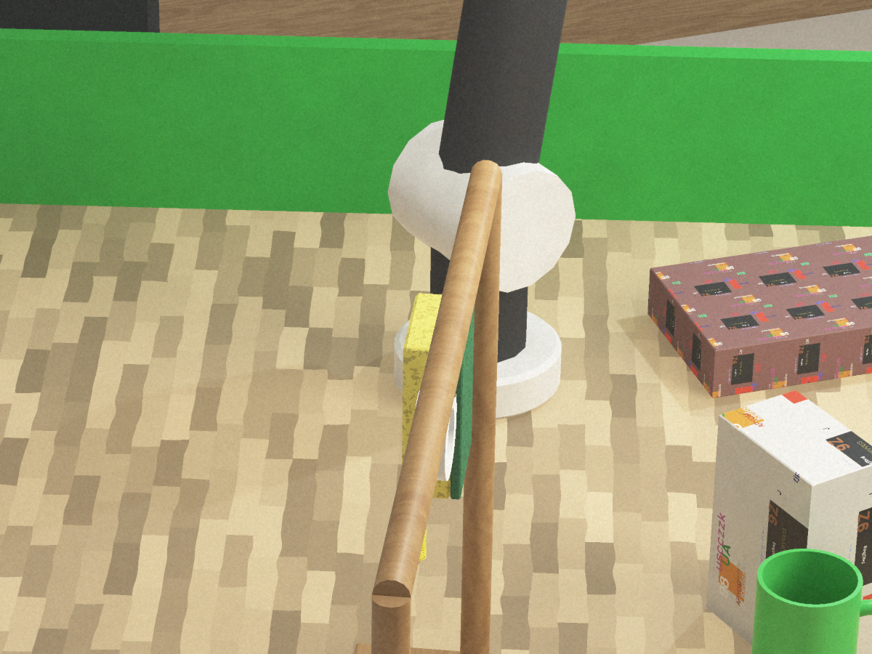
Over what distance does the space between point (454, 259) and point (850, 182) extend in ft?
2.941

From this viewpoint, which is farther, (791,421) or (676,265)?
(676,265)

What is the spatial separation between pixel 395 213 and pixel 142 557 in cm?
33.8

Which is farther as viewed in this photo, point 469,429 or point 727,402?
point 727,402

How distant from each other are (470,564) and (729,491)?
0.189m

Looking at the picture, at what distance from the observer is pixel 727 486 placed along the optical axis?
2.276 m

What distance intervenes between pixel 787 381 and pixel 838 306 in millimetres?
75

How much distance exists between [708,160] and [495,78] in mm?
395

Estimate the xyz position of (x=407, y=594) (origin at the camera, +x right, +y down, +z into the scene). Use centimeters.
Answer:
(-1.4, 13.0, 168.4)

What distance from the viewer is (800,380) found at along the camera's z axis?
2.597 m

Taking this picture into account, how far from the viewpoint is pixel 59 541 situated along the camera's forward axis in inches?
94.40

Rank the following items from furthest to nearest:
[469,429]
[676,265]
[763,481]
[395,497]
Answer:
[676,265], [763,481], [469,429], [395,497]

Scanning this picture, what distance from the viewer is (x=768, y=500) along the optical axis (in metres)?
2.237

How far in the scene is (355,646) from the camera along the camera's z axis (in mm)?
2275

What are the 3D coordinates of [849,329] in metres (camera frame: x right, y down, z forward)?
(0.309, 0.002, 2.589)

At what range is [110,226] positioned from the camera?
280.3 cm

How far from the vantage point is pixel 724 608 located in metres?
2.318

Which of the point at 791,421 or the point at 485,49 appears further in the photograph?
the point at 485,49

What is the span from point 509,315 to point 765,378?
0.204 m

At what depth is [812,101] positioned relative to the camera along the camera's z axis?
2767mm

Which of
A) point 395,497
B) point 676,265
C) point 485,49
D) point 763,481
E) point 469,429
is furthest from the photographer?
point 676,265

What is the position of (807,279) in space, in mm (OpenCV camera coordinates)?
(285, -37, 2655)

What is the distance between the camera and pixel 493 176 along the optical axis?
206.1cm
